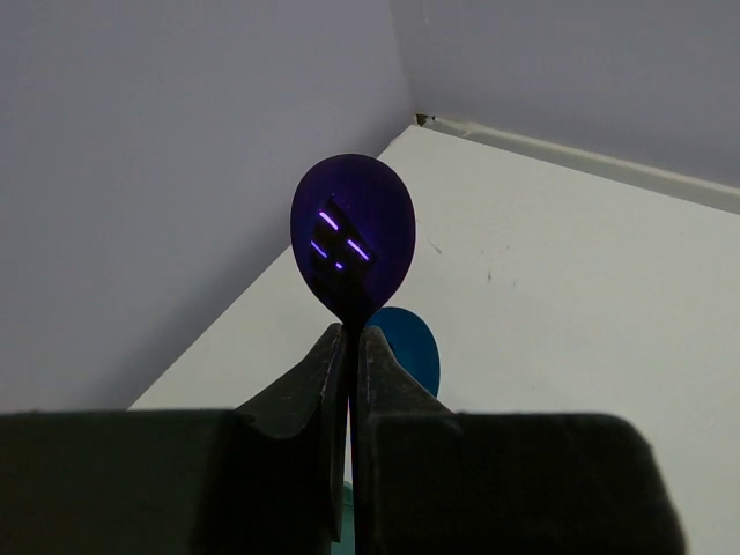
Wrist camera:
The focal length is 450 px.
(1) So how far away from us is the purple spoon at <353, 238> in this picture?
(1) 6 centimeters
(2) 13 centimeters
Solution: 2
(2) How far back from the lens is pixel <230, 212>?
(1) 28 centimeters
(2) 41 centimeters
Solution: 2
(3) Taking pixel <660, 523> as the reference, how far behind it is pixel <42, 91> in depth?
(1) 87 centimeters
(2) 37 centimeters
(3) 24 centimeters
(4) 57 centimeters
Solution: 3
